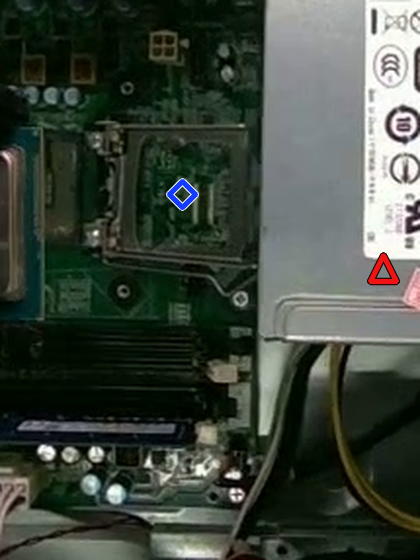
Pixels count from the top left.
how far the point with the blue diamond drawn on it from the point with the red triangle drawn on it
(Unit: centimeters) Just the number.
15.4
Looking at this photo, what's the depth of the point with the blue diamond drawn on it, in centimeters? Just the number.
28.8
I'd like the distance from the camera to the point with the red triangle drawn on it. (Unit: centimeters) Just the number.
14.3
